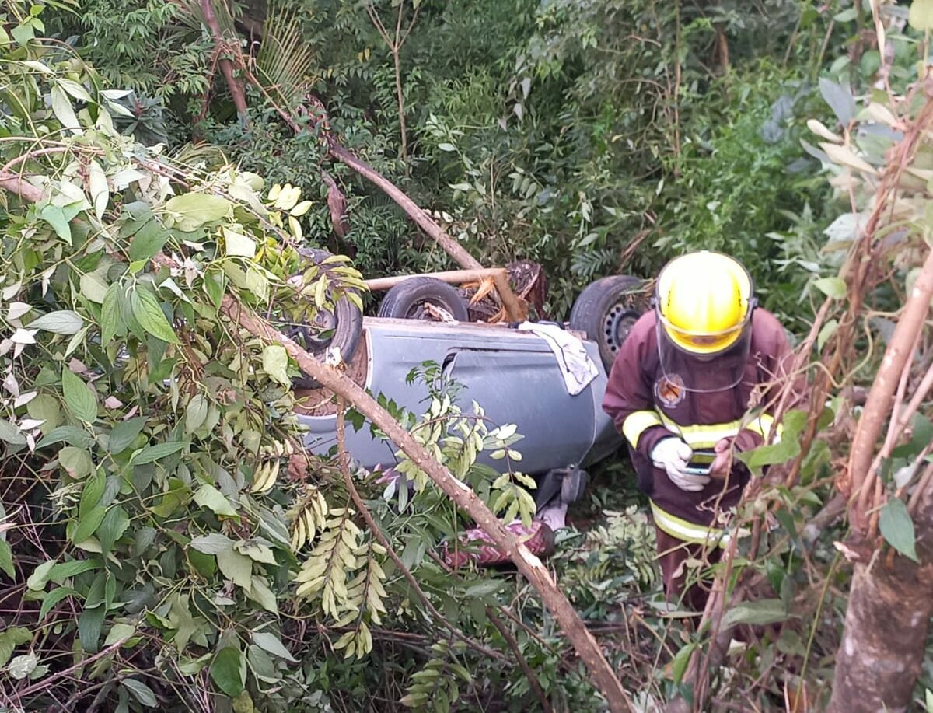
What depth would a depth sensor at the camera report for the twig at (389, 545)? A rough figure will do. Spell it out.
Four hundred twenty-six centimetres.
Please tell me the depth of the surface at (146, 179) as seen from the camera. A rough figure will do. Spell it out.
Three hundred sixty-eight centimetres.
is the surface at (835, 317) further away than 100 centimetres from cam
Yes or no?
Yes.
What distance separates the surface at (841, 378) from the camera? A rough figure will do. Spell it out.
Three hundred twenty-seven centimetres.
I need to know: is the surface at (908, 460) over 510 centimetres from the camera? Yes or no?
No.
